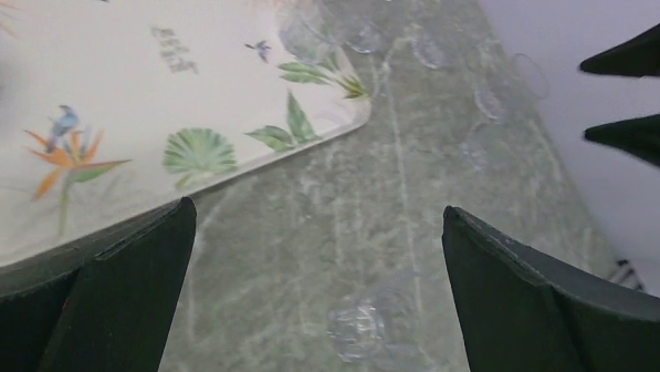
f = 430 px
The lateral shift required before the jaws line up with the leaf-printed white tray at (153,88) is 170 mm left.
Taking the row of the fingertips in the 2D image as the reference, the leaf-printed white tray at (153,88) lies above it.
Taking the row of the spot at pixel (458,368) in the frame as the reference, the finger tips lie above it.
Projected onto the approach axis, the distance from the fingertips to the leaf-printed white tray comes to 231 mm.
